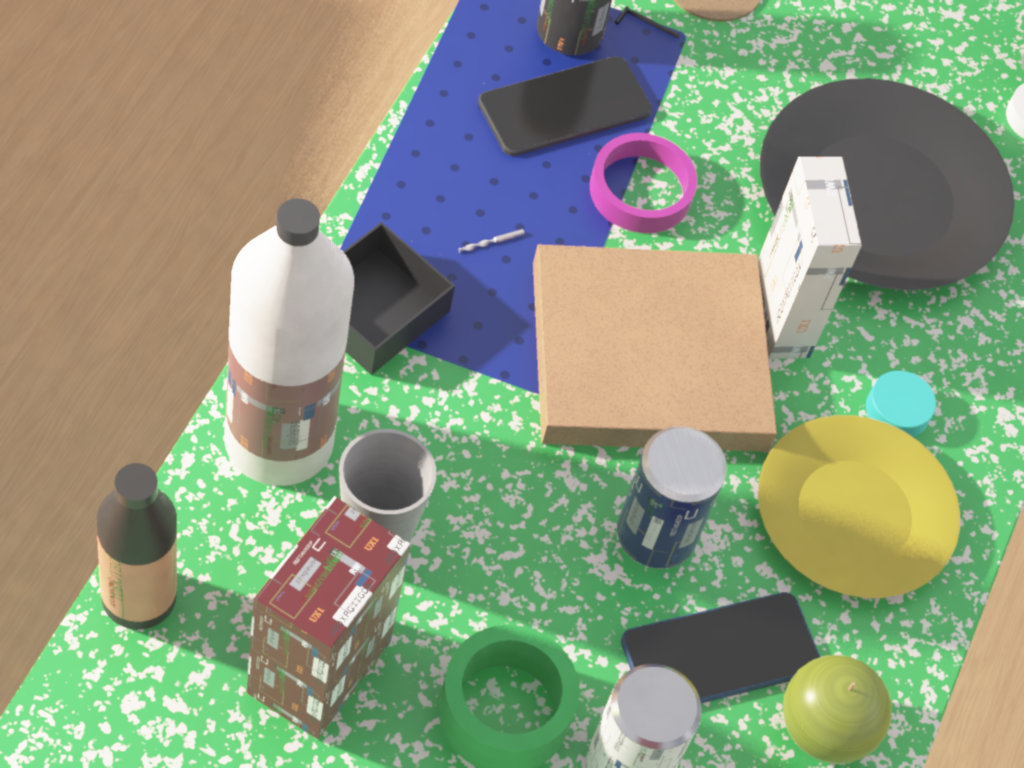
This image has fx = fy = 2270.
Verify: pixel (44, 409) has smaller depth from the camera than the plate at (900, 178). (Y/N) N.
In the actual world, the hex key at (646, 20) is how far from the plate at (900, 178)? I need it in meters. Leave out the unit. 0.28
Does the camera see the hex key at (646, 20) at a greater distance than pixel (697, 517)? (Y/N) Y.
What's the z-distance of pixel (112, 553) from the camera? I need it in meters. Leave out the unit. 1.63
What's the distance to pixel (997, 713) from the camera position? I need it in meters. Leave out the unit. 2.67
